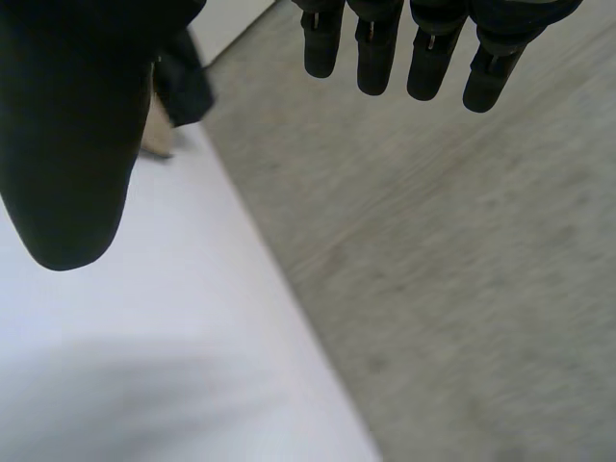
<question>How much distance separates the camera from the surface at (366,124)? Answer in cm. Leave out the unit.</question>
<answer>70.5</answer>
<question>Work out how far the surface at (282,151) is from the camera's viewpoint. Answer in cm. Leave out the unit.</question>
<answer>77.3</answer>
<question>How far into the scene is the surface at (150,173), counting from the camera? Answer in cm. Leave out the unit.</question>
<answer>51.5</answer>
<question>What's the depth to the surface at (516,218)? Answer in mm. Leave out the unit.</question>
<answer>555</answer>
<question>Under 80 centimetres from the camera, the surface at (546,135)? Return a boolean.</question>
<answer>true</answer>
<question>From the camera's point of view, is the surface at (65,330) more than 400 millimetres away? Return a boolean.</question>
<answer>false</answer>
